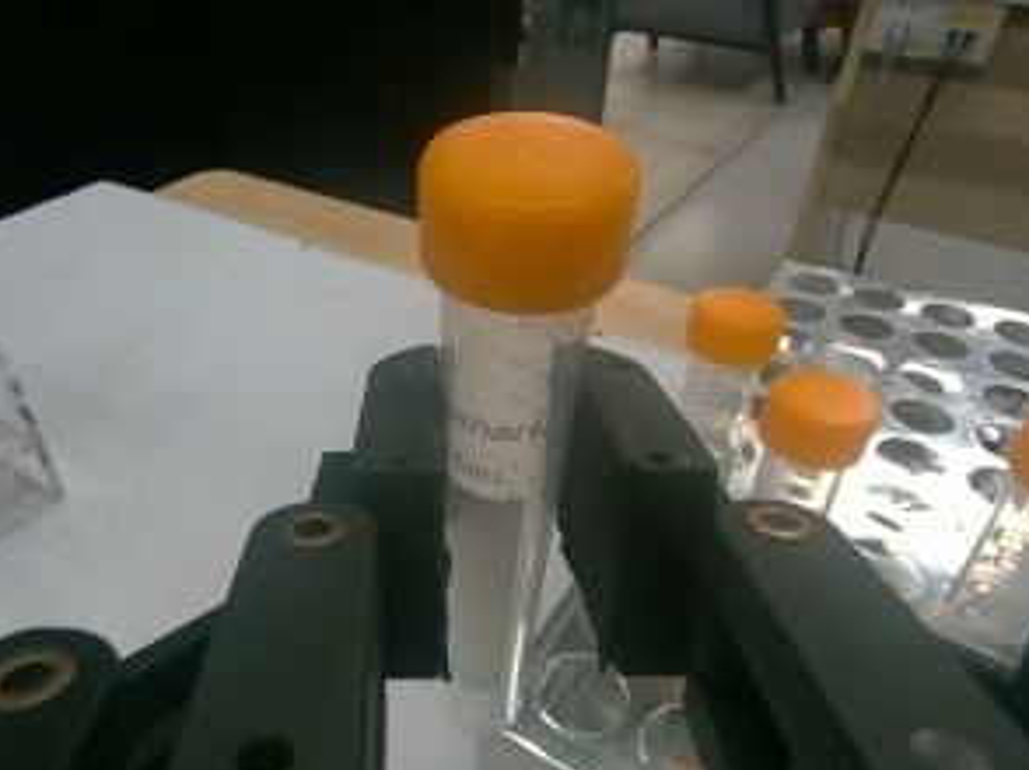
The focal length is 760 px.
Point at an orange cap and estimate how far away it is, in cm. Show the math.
Pixel: (526, 176)
Edges: (421, 213), (631, 213)
Apparent span = 631 - 421 = 210 px
Actual span ≈ 1.8 cm
Distance = focal length · actual span / apparent span = 760 · 1.8 / 210 = 6.5 cm
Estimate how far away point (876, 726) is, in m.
0.051
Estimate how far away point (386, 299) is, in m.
0.434
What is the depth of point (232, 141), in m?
1.363
